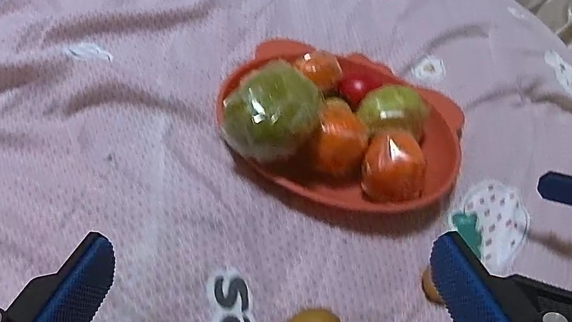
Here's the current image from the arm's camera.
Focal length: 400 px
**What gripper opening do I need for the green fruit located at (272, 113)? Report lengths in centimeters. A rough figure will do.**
4

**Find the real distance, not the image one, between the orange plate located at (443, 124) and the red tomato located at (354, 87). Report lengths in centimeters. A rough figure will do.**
7

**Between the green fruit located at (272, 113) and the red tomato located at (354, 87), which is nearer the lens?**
green fruit

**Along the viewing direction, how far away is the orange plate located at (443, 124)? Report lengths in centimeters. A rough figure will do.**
25

